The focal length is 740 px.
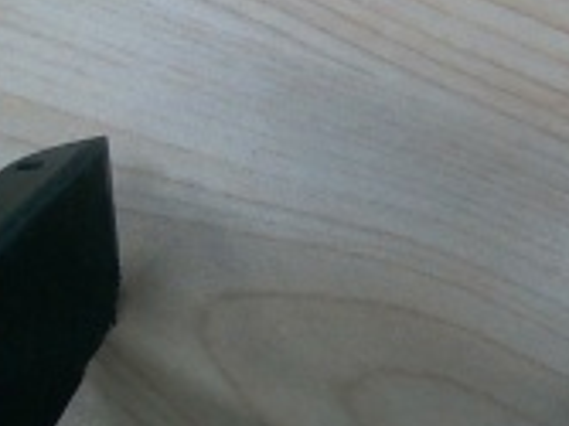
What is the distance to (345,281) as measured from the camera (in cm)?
10.4

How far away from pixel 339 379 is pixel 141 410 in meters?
0.026

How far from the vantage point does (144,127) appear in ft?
0.378

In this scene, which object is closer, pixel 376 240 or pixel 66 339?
pixel 66 339

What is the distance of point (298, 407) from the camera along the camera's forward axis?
0.098 meters

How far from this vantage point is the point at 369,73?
4.55 inches

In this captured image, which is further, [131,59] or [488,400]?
[131,59]

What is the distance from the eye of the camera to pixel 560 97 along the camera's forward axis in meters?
0.111

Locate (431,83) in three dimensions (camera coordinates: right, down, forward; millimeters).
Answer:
(23, -20, 114)

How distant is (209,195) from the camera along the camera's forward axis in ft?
0.361

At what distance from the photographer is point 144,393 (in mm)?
100

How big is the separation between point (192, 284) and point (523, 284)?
46 mm

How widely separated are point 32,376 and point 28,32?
70 mm

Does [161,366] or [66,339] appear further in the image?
[161,366]

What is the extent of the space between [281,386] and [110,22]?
66 mm

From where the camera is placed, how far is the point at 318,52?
0.118 metres

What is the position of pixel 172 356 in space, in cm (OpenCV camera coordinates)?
(-1.5, 1.9, 10.2)

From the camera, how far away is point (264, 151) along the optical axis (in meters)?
0.112

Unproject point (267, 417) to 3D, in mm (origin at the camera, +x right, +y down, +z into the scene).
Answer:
(-2, 26, 98)

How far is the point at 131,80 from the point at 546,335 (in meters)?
0.073

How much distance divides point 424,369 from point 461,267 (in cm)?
1.5
